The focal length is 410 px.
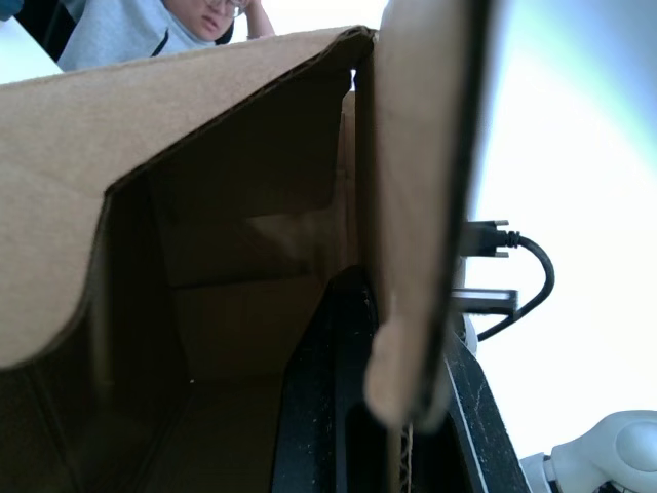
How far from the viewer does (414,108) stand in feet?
0.23

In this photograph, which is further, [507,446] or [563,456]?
[563,456]

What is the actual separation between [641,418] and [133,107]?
37.8 centimetres

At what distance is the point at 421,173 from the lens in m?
0.07

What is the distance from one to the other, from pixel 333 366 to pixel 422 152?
0.128ft

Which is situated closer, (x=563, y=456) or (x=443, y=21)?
(x=443, y=21)

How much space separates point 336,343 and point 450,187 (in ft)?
0.10

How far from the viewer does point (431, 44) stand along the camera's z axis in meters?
0.07

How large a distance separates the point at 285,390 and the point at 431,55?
59 millimetres

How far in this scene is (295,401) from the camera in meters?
0.06

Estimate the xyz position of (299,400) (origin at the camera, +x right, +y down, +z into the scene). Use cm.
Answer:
(-0.4, 2.4, 6.1)

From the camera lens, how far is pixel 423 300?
0.214ft

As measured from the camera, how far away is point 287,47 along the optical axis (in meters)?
0.06

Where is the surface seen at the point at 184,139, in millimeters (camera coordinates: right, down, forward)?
(-18, -13, 51)

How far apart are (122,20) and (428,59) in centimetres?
96.6

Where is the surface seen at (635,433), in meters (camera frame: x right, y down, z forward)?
(0.219, 0.134, 0.284)

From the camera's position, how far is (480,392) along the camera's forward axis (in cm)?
6.5

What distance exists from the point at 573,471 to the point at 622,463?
3.7cm

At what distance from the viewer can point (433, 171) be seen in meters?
0.07

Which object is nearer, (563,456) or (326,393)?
(326,393)

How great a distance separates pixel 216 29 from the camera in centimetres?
86.2
